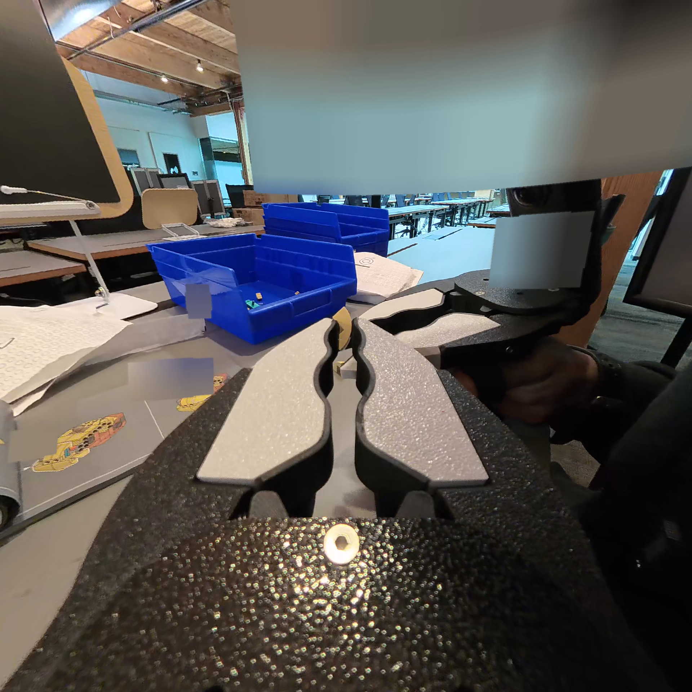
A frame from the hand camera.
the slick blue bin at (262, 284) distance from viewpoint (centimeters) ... 62.5
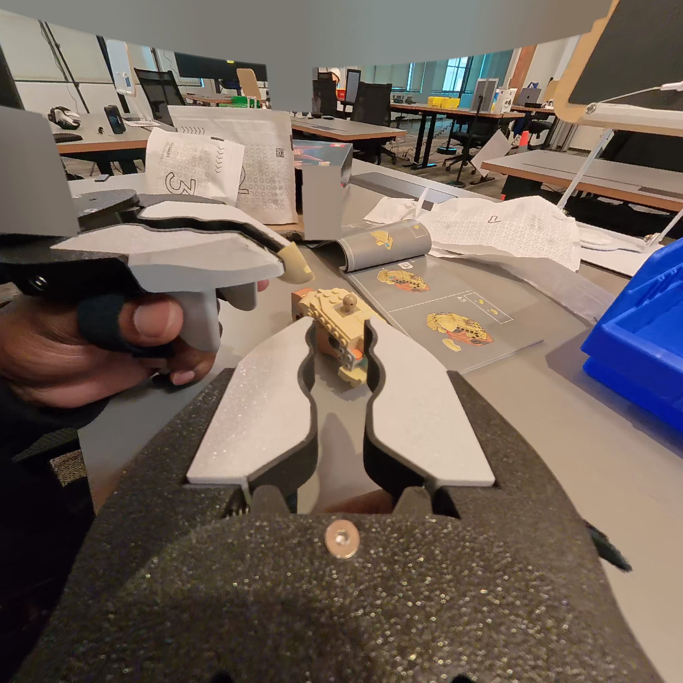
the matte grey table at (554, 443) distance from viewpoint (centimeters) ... 19.7
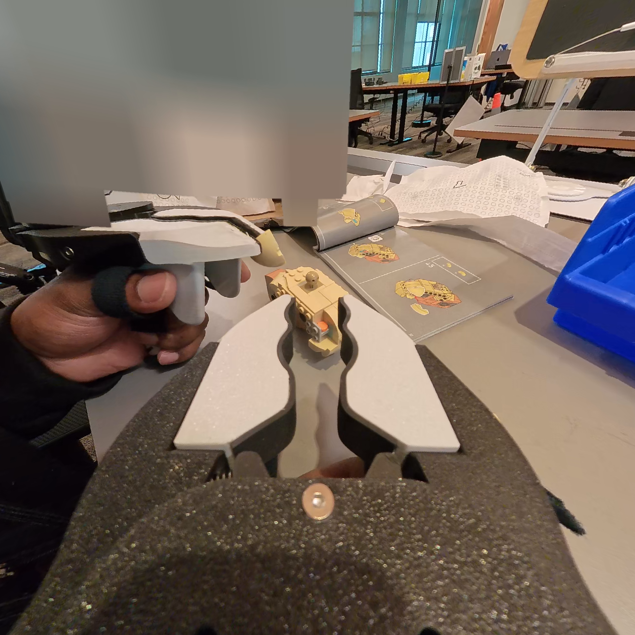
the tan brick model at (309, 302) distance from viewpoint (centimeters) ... 19.2
